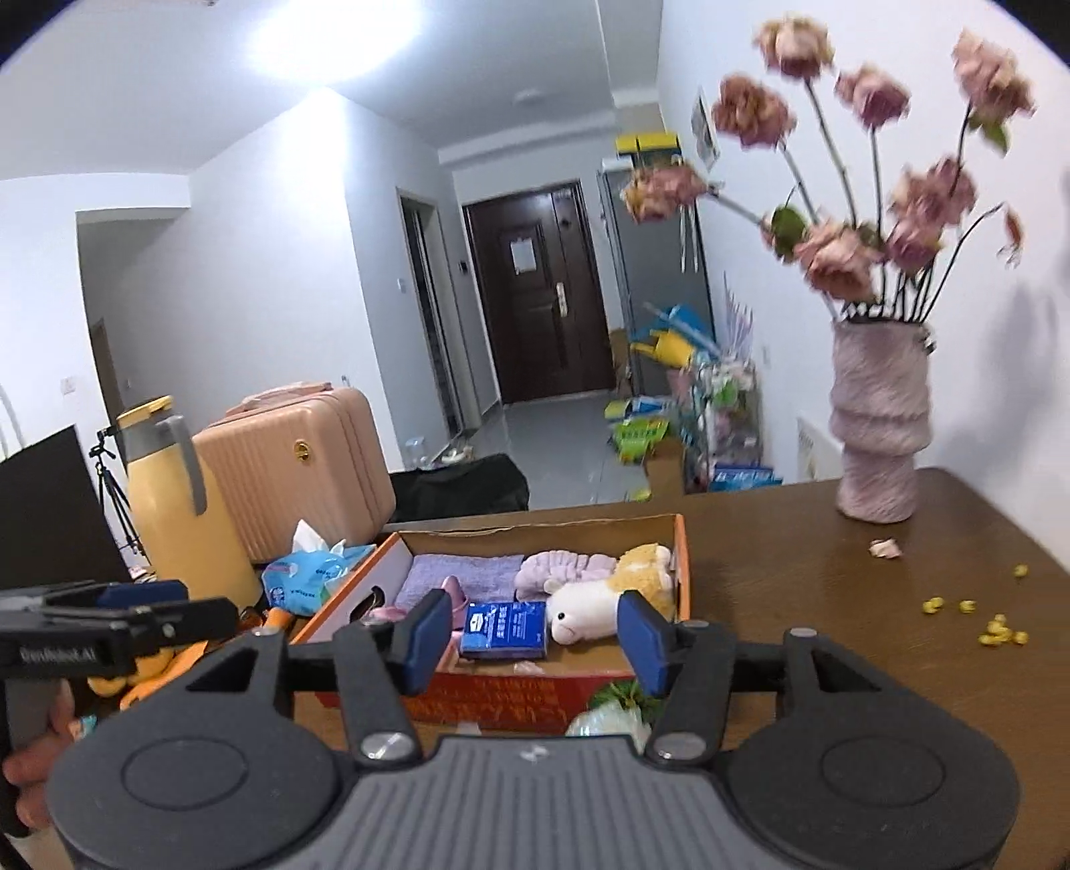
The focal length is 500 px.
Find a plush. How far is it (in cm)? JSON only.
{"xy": [602, 595], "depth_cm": 41.9}
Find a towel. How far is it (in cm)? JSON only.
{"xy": [461, 576], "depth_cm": 51.1}
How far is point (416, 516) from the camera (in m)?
1.37
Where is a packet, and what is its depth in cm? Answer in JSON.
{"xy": [505, 625], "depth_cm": 42.7}
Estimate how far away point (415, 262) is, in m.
3.51
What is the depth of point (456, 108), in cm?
299.0
